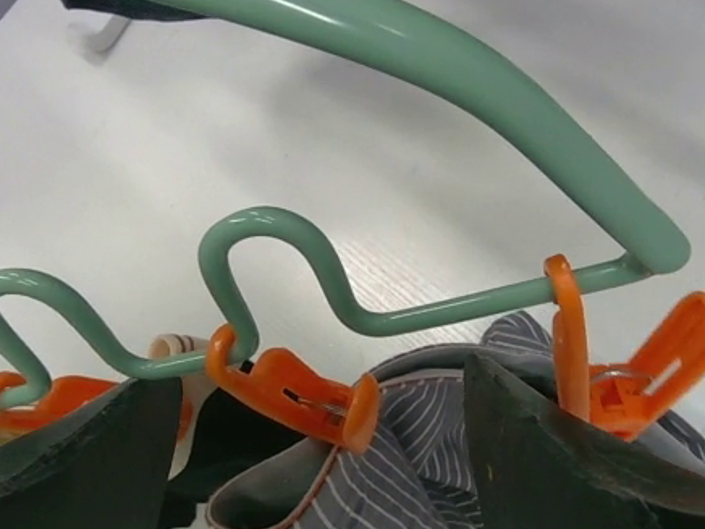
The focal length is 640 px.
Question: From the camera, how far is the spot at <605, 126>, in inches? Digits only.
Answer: 17.0

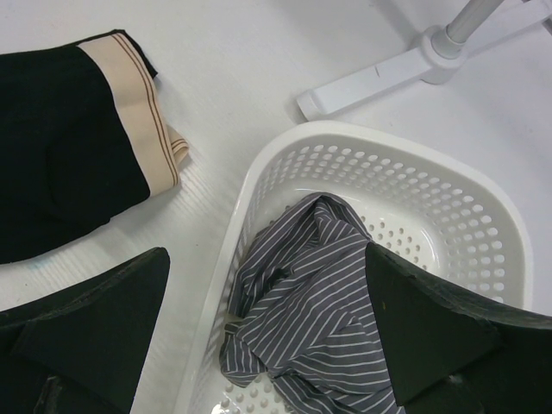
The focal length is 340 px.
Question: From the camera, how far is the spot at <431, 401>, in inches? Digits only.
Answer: 3.4

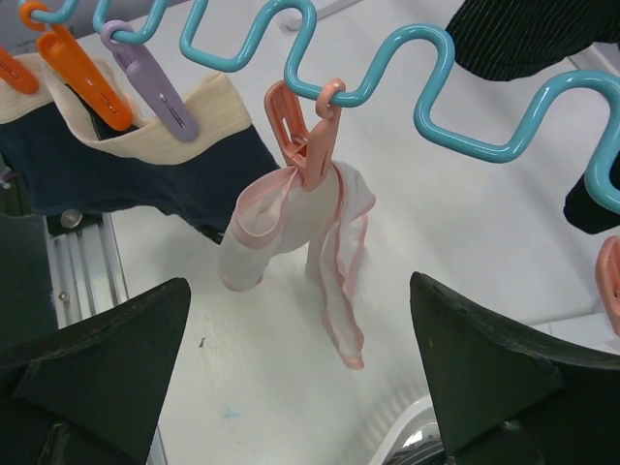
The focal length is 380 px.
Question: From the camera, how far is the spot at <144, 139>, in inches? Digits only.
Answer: 9.0

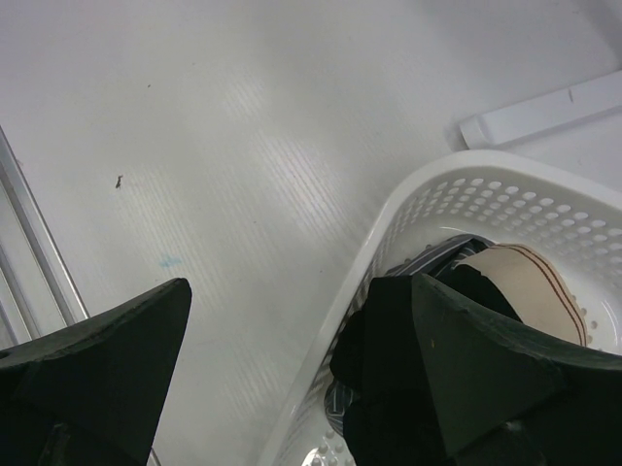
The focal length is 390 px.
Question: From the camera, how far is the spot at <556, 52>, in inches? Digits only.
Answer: 13.4

